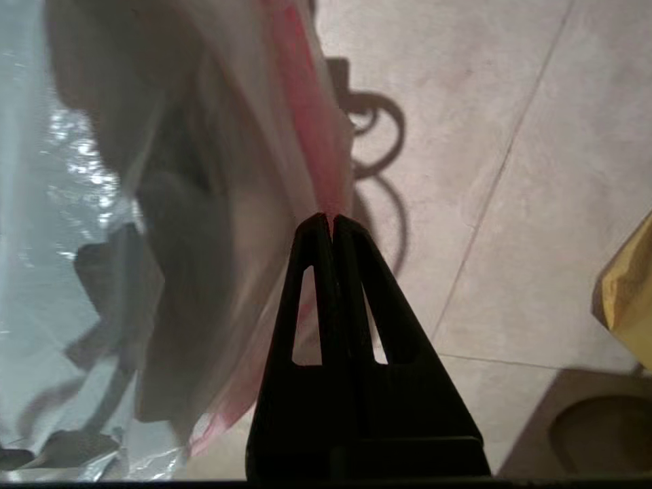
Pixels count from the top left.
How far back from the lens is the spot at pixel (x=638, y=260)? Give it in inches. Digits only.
17.7
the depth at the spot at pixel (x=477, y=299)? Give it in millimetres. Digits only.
487
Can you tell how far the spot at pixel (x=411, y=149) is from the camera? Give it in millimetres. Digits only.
405
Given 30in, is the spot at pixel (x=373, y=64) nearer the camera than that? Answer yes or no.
yes
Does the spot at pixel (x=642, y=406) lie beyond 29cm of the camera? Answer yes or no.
yes
